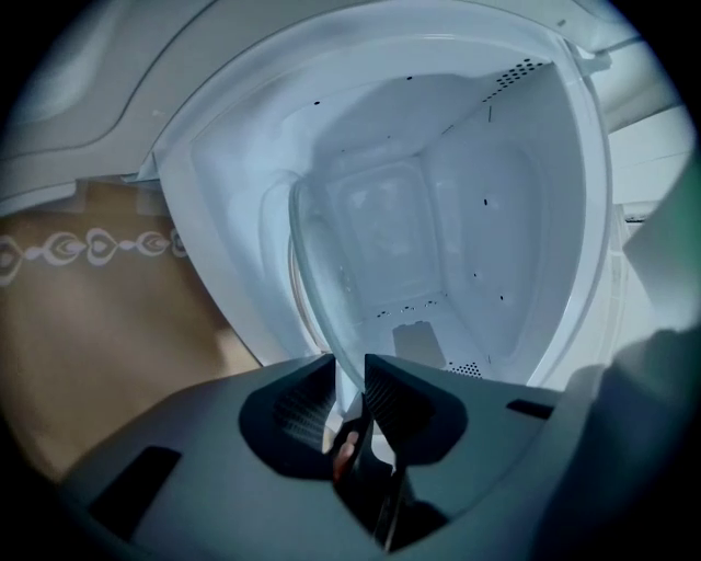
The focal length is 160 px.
Camera distance of the spot at column 377, row 391? Use a full sentence.
The camera is separated from the spot at column 377, row 391 by 3.3 inches.
How far from the camera would you say the spot at column 208, row 340 is? Use a full sentence.
The spot at column 208, row 340 lies at roughly 3.2 inches from the camera.
Determine whether the spot at column 223, row 241 is positioned at a distance of less than 4 inches from the camera.
Yep
Tell me by how much the spot at column 455, row 259 is farther from the camera than the spot at column 391, row 146. Use a full sentence.
Depth-wise, the spot at column 455, row 259 exceeds the spot at column 391, row 146 by 2.3 inches.
Can you tell me whether the spot at column 408, row 160 or the spot at column 240, row 199 is closer to the camera? Use a full sentence.
Between the spot at column 408, row 160 and the spot at column 240, row 199, the lens is nearest to the spot at column 240, row 199.
